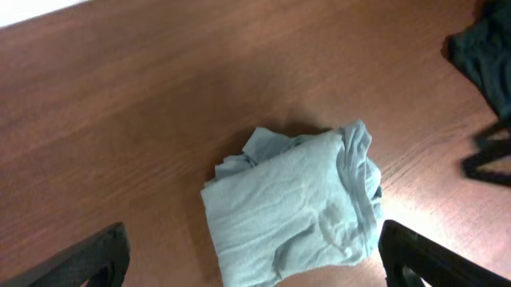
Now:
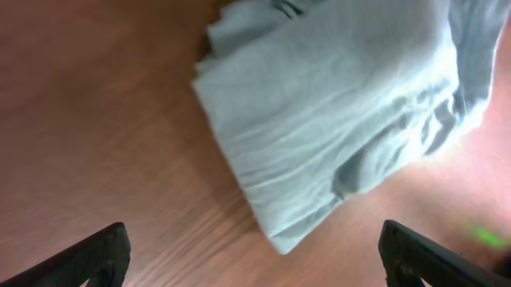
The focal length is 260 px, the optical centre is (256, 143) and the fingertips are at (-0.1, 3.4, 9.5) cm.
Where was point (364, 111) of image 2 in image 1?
[287, 217]
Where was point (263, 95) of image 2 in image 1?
[228, 201]
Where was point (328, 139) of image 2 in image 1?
[263, 231]
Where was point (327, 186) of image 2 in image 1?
[268, 265]
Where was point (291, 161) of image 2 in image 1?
[240, 240]
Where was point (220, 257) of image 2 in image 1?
out of view
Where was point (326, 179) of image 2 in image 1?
[265, 259]
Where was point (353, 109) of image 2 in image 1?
[278, 215]
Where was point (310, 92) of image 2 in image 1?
[250, 203]
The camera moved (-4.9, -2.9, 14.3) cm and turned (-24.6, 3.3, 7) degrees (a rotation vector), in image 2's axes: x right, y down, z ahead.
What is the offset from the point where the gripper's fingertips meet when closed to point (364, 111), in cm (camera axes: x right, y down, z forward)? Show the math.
Same point in image 1: (287, 217)
Lens distortion: small
Without the rotation = (287, 217) rotated by (24.6, -3.3, -7) degrees = (273, 100)
Disparity in x = 273 - 364 = -91 px
Pixels from centre = 273 - 256 = 17 px
Depth = (focal length × move right - pixels from centre × move ahead) / disparity = (260 × (-4.9) - 17 × 14.3) / (-91) = (-1274 - 243.1) / (-91) = -1517.1 / (-91) = 16.7 cm
Right of the camera = (x - centre x) × depth / focal length = (364 - 256) × 16.7 / 260 = 6.9 cm
Down from the camera = (y - centre y) × depth / focal length = (111 - 143) × 16.7 / 260 = -2.1 cm
From the fingertips = (right, down, depth) - fingertips = (6.9, -2.1, 16.7) - (-0.1, 3.4, 9.5) = (7.0, -5.5, 7.2) cm
Between the fingers? no
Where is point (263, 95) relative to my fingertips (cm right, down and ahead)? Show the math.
Same point in image 1: (228, 201)
Lens distortion: small
Without the rotation = (228, 201) rotated by (24.6, -3.3, -7) degrees = (213, 92)
Disparity in x = 213 - 263 = -50 px
Pixels from centre = 213 - 256 = -43 px
Depth = (focal length × move right - pixels from centre × move ahead) / disparity = (260 × (-4.9) - (-43) × 14.3) / (-50) = (-1274 - (-614.9)) / (-50) = -659.1 / (-50) = 13.2 cm
Right of the camera = (x - centre x) × depth / focal length = (263 - 256) × 13.2 / 260 = 0.4 cm
Down from the camera = (y - centre y) × depth / focal length = (95 - 143) × 13.2 / 260 = -2.4 cm
From the fingertips = (right, down, depth) - fingertips = (0.4, -2.4, 13.2) - (-0.1, 3.4, 9.5) = (0.5, -5.8, 3.7) cm
Between the fingers? no
